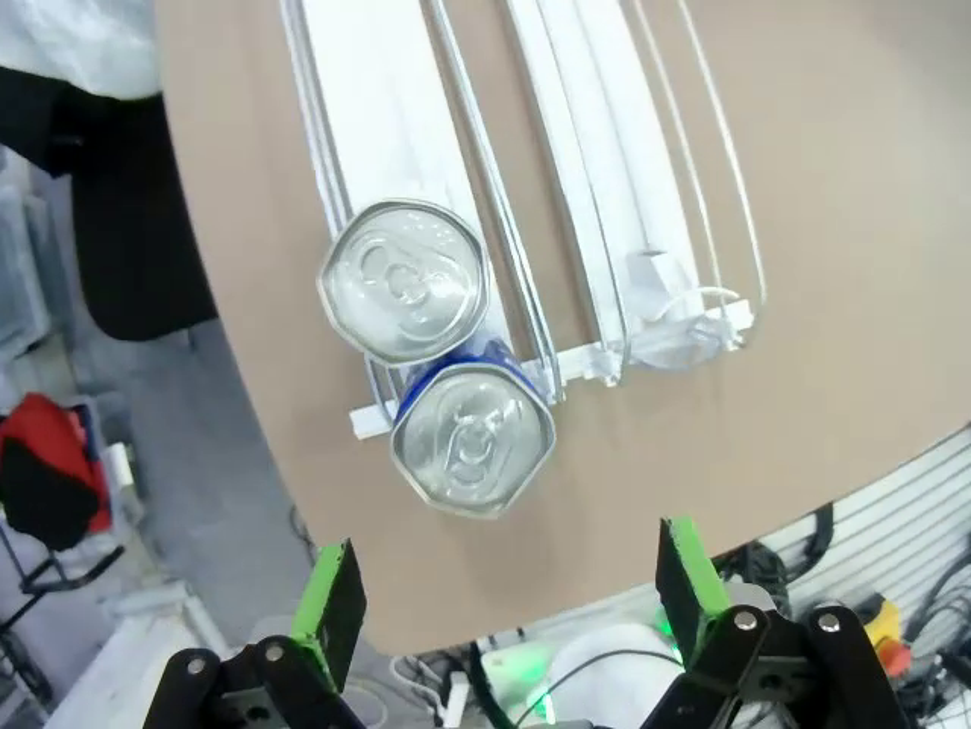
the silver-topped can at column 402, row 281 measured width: 5.1 centimeters
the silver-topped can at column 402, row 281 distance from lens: 16.2 centimeters
